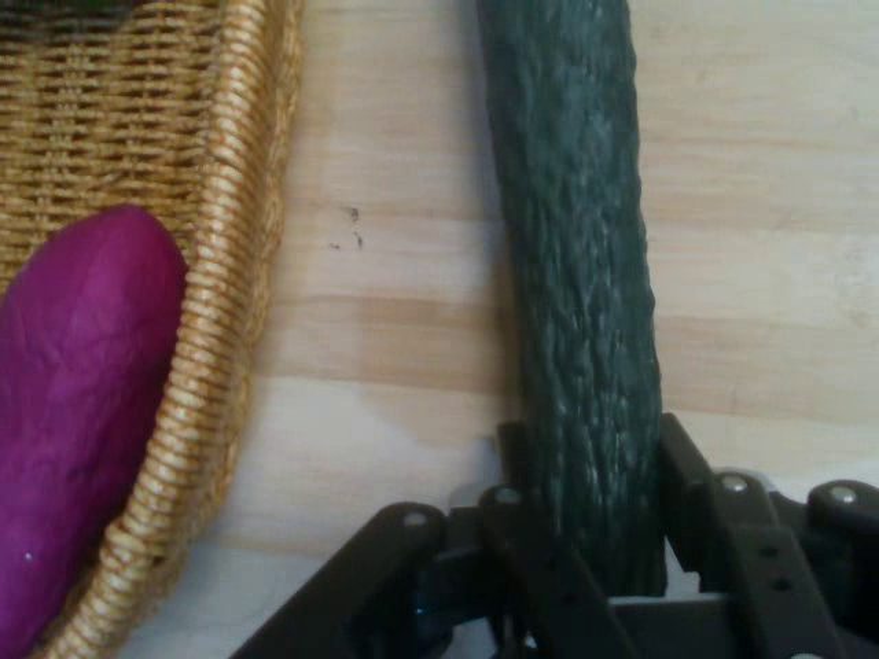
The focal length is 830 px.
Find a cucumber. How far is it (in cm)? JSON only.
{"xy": [576, 273], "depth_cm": 17.0}
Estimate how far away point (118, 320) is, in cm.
19.3
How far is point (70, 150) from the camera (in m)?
0.25
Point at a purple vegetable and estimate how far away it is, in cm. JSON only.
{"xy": [83, 398], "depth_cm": 18.6}
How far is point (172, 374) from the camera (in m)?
0.18
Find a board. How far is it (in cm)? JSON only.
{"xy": [385, 345], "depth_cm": 22.7}
